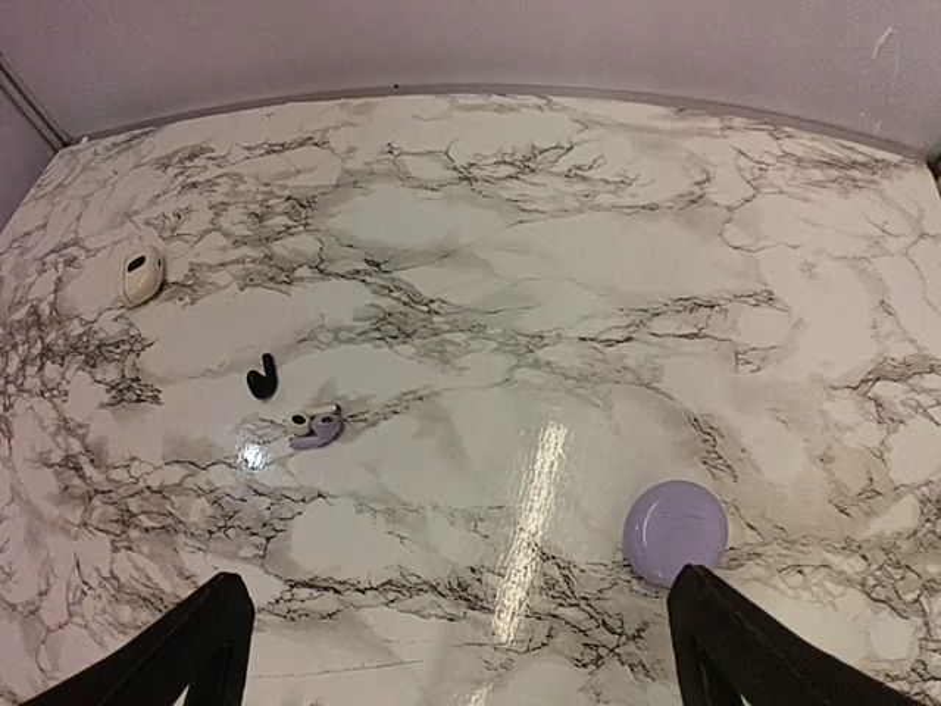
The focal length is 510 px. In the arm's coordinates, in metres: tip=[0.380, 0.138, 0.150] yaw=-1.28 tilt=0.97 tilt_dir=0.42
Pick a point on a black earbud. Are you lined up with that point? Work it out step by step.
Black earbud: at (262, 383)
Going straight down, the gripper lands at: (518, 605)
Error right in the picture ~ -0.146 m
Error up in the picture ~ 0.126 m
Picture right, in the arm's axes = (cos(yaw), sin(yaw)) = (cos(-1.28), sin(-1.28)) = (0.287, -0.958)
Picture up, in the arm's axes = (-sin(yaw), cos(yaw)) = (0.958, 0.287)
Move = error right * picture right + error up * picture up = -0.146 * (0.287, -0.958) + 0.126 * (0.958, 0.287) = (0.079, 0.176) m
Target = tip + move = (0.380, 0.138) + (0.079, 0.176) = (0.459, 0.314) m
Length of the move = sqrt(0.079**2 + 0.176**2) = 0.193 m
Lined up (within 0.02 m)? 0.193 >= 0.02, so no
